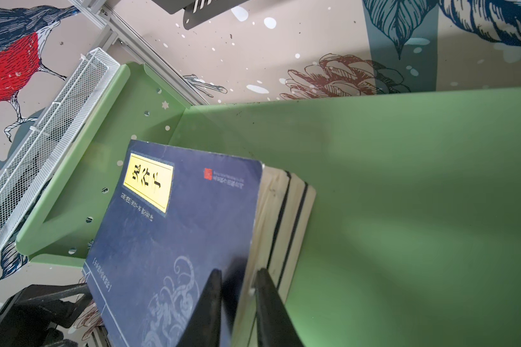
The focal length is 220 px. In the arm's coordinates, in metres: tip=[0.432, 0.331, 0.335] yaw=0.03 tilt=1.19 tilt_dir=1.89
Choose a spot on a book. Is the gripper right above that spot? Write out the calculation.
Book: at (202, 212)
Going straight down, the gripper lands at: (235, 279)
Offset right in the image ~ -0.019 m
Offset up in the image ~ 0.033 m
Image right, in the arm's axes = (cos(yaw), sin(yaw)) = (cos(0.03), sin(0.03)) = (1.000, 0.030)
Image up, in the arm's axes = (-sin(yaw), cos(yaw)) = (-0.030, 1.000)
Move = offset right * image right + offset up * image up = -0.019 * (1.000, 0.030) + 0.033 * (-0.030, 1.000) = (-0.020, 0.032) m
Goal = tip + move = (0.432, 0.331) + (-0.020, 0.032) = (0.412, 0.363) m
Distance to move = sqrt((-0.020)**2 + 0.032**2) = 0.038 m
Lined up (within 0.02 m)? 0.038 >= 0.02, so no
